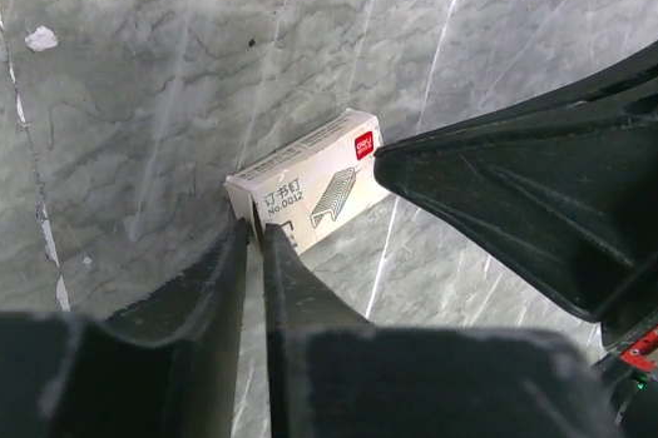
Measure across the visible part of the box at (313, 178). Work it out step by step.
Real size: about 3.2 cm
Endpoints: (293, 142), (340, 226)
Size in pixels = sqrt((340 - 293)^2 + (226 - 142)^2) = 96 px
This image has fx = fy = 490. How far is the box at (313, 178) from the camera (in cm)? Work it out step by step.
Depth = focal length * real size / size in pixels = 490 * 3.2 / 96 = 16.3 cm
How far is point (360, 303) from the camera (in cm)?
20.4
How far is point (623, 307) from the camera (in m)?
0.136
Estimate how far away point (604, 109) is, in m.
0.126
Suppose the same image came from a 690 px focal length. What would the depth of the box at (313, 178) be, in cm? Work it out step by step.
Depth = focal length * real size / size in pixels = 690 * 3.2 / 96 = 23.0 cm
